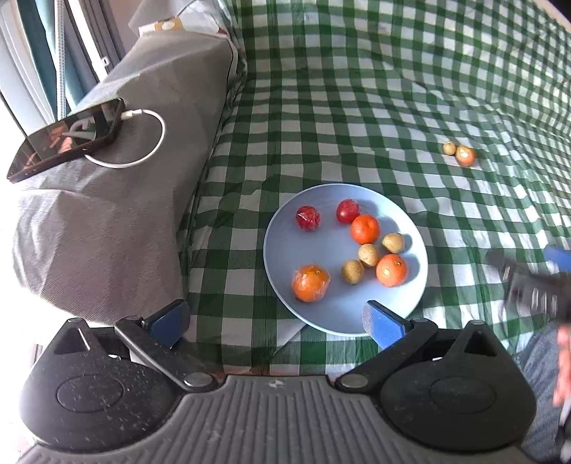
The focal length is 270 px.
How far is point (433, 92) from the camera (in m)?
0.484
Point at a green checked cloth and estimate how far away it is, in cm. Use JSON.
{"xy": [355, 92], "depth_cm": 49.4}
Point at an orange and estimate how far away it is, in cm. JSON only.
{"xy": [365, 231], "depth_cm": 30.1}
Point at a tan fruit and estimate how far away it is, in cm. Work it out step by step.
Pixel: (367, 253)
Edges: (365, 244), (372, 267)
Size in pixels = √((372 − 365)² + (267 − 244)²) = 24 px
Actual size ≈ 2.7 cm
Depth = focal length × actual size ÷ size in pixels = 270 × 2.7 ÷ 24 = 30.4 cm
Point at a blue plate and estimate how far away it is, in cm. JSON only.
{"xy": [290, 247], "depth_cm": 30.9}
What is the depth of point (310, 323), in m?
0.247
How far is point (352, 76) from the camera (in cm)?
50.9
